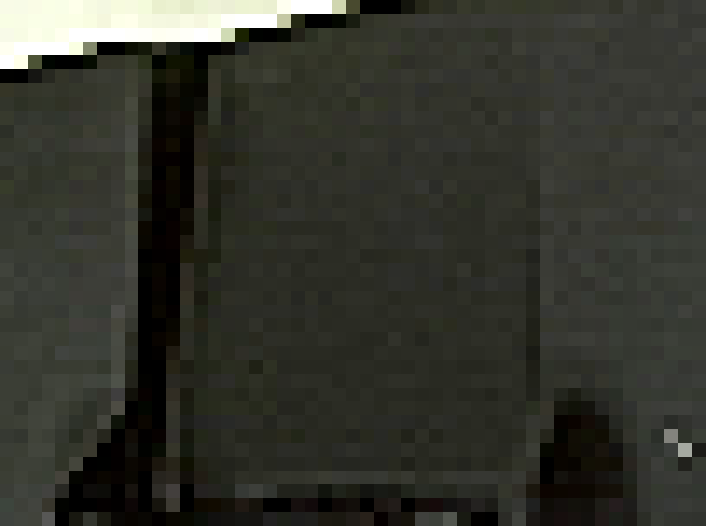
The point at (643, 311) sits 45.7 cm from the camera.
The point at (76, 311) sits 58.4 cm from the camera.
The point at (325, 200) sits 58.2 cm from the camera.
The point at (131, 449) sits 55.7 cm from the camera.
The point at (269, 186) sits 59.9 cm from the camera.
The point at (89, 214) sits 59.5 cm from the camera.
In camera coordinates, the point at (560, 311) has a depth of 46.8 cm.
